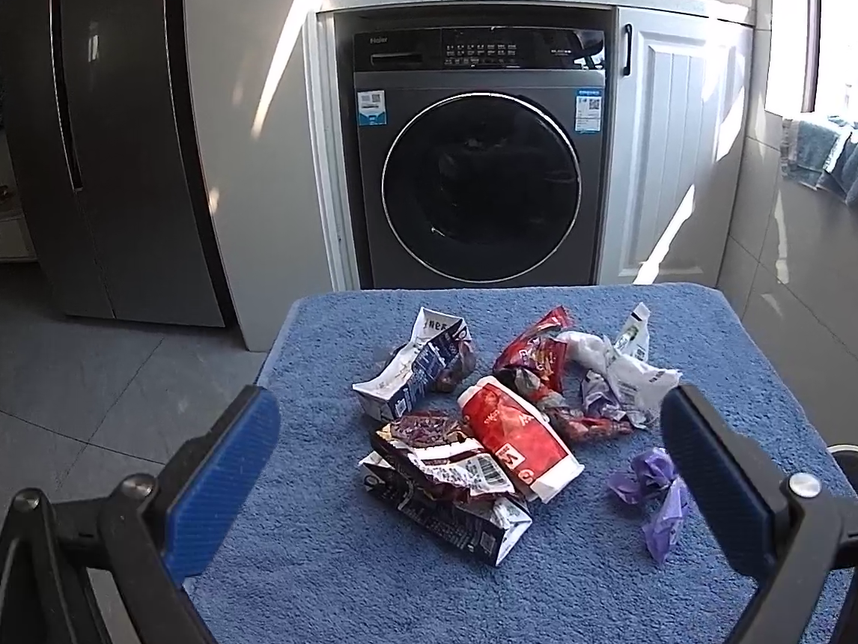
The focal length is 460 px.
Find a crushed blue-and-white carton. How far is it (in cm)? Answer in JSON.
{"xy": [414, 368], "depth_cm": 42.6}
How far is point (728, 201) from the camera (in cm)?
117.3
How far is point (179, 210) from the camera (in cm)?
110.2
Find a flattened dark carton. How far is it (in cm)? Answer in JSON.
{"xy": [448, 514], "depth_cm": 29.8}
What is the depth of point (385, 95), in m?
1.02
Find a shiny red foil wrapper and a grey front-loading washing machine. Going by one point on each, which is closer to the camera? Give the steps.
Shiny red foil wrapper: pixel (537, 349), depth ≈ 43.7 cm
Grey front-loading washing machine: pixel (478, 154), depth ≈ 106.6 cm
Compare the depths: 43.7 < 106.6
Closer to the camera: shiny red foil wrapper
